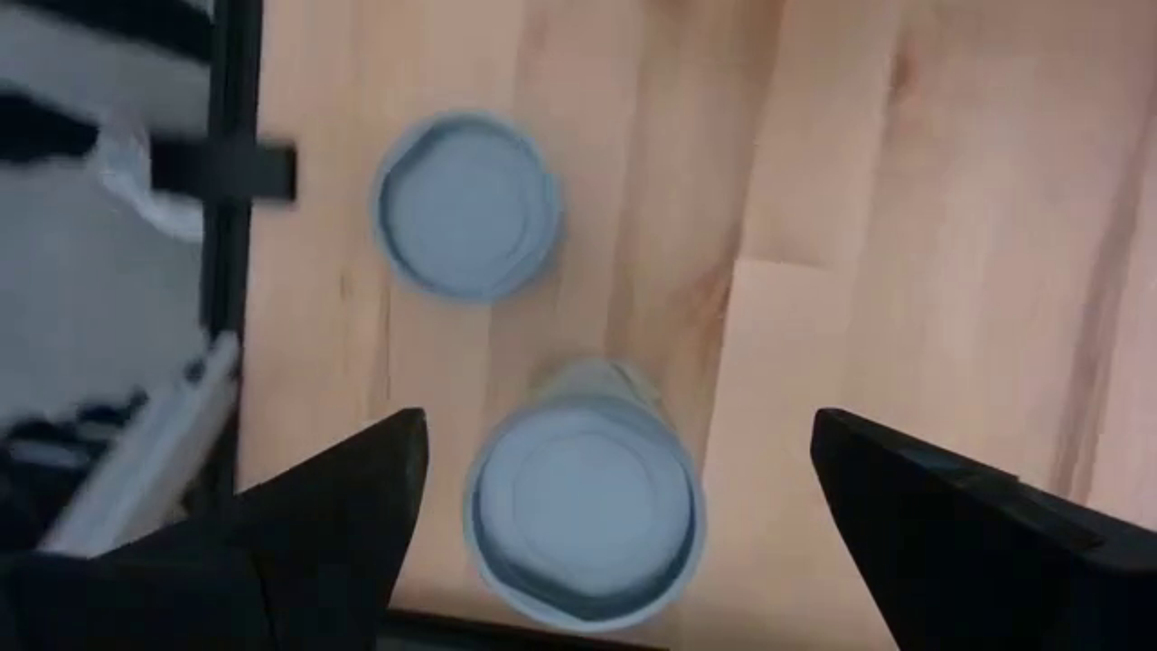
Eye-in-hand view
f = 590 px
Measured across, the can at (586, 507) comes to 6 centimeters.
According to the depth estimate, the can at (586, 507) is 16 centimeters from the camera.
